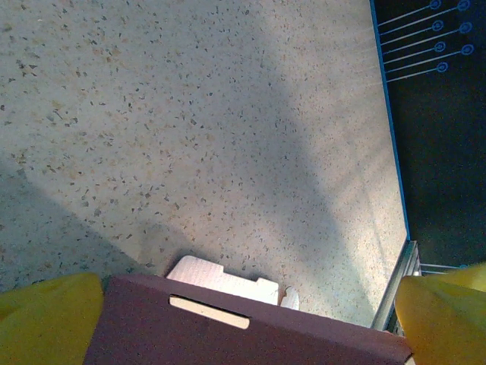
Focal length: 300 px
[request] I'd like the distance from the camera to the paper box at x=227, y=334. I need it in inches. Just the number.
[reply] 3.8
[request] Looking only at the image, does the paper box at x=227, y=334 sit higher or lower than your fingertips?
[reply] lower
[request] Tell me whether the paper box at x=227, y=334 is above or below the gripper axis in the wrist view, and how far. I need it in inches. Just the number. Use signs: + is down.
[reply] 0.7
